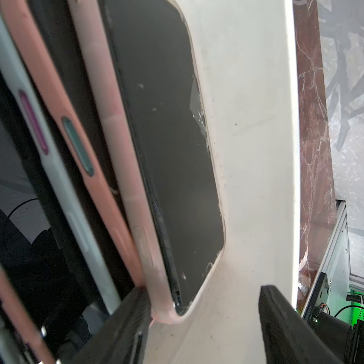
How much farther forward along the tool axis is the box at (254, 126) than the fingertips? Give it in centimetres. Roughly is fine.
7

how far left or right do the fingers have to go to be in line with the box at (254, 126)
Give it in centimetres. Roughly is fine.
right by 3

